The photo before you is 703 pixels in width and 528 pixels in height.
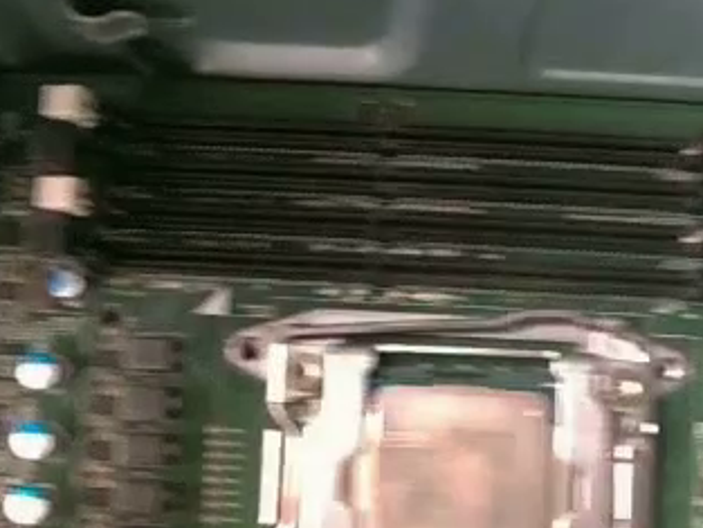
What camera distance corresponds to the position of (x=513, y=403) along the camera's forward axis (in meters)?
0.189

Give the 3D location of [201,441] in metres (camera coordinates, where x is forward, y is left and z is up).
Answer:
(0.195, 0.033, -0.039)

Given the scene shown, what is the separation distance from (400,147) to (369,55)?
0.071 feet

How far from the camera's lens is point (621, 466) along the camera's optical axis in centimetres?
18.8

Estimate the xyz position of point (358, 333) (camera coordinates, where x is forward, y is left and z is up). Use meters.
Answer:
(0.198, -0.001, -0.016)

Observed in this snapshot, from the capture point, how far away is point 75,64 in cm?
20.9

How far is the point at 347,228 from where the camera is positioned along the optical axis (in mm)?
203

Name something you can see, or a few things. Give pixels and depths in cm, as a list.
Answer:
- cpu cover [317,472]: 18.8 cm

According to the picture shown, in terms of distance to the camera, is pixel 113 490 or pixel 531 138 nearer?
pixel 113 490

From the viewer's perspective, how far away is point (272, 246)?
0.667 ft

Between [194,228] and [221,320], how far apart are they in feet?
0.071

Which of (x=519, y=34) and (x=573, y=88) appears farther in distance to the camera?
(x=573, y=88)

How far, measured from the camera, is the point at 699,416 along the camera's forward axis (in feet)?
0.645

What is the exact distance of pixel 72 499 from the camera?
7.57 inches

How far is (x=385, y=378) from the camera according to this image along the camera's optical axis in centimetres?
19.3

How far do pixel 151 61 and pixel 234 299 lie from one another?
5.9 cm

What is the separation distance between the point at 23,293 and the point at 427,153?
0.318ft
